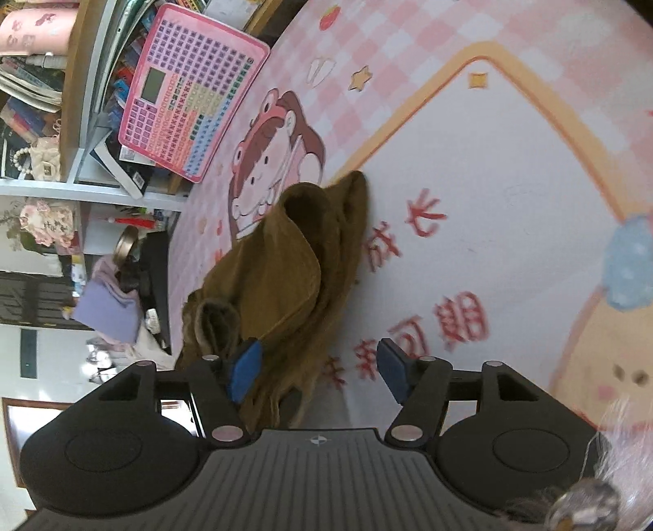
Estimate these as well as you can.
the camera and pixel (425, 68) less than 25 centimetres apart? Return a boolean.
true

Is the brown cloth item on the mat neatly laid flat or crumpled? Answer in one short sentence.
The brown cloth item is crumpled.

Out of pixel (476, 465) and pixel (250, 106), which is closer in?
pixel (476, 465)

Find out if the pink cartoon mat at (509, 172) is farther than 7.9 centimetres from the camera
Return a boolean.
true

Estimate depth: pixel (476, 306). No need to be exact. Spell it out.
fourteen centimetres

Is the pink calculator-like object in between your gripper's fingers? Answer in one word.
No

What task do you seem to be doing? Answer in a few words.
Handling or folding a brown garment

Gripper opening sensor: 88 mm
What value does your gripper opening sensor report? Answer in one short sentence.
The gripper opening sensor reports 88 mm.

